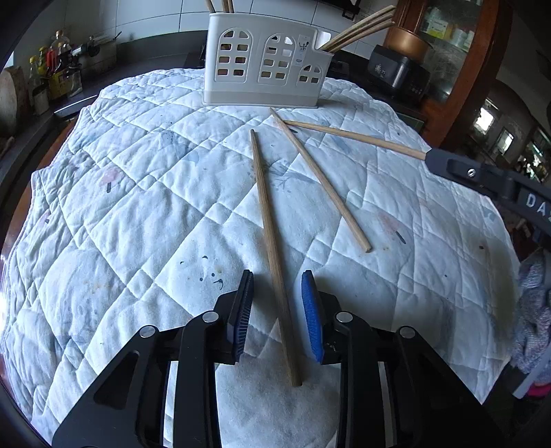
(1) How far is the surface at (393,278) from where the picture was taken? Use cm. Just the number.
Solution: 15
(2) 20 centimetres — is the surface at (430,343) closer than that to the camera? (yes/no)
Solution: Yes
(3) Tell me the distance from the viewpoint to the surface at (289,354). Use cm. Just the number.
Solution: 10
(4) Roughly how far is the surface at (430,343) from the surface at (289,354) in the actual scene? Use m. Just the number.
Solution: 0.11
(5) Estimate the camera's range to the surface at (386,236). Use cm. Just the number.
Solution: 17
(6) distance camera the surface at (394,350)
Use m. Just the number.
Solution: 0.06
